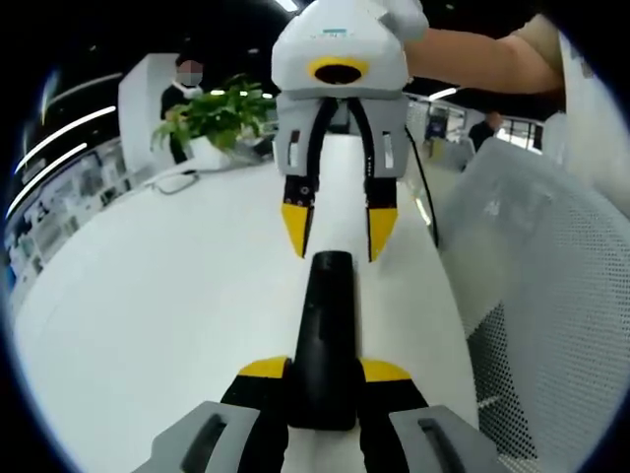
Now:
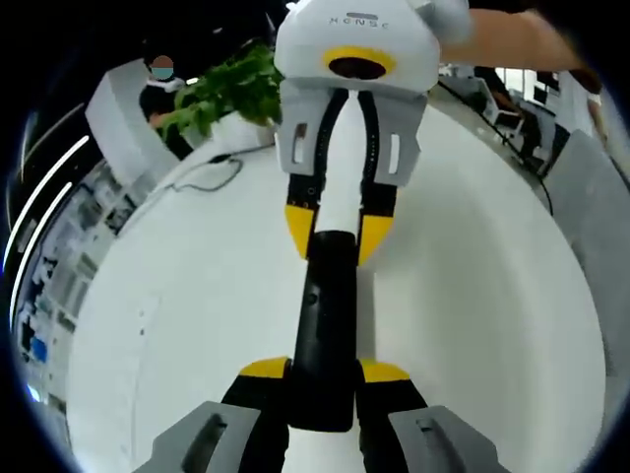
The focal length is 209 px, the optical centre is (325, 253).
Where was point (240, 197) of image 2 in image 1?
[176, 202]
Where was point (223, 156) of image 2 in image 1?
[192, 171]
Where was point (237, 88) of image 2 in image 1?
[207, 117]
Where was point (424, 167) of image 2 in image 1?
hidden
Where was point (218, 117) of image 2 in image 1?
[191, 138]
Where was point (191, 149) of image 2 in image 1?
[185, 158]
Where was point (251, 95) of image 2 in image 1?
[216, 125]
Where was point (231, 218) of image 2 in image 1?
[162, 213]
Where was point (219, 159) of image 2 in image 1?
[188, 172]
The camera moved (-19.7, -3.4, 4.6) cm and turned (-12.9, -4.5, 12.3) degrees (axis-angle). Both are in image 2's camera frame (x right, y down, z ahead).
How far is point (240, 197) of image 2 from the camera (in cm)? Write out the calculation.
Same point in image 1: (176, 202)
Lens distortion: too large to triangulate
Estimated depth ≈ 34.2 cm
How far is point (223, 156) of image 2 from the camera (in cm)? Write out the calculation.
Same point in image 1: (192, 171)
Lens distortion: too large to triangulate
Estimated depth ≈ 52.2 cm
